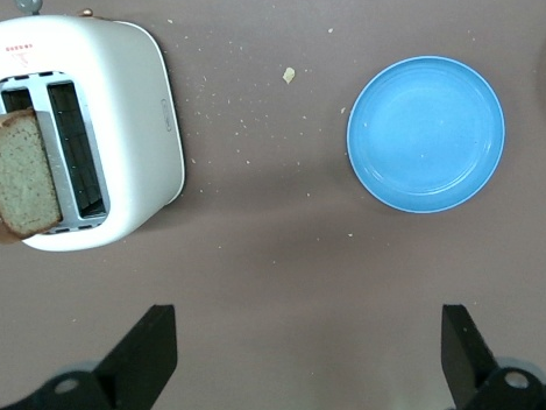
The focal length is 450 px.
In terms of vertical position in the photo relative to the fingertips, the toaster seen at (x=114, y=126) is further up.
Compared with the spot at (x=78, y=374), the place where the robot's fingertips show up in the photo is higher.
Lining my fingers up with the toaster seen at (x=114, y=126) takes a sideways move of 19.8 cm left.
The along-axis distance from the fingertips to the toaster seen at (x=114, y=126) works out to 25.7 cm.
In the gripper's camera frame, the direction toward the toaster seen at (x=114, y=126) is up.
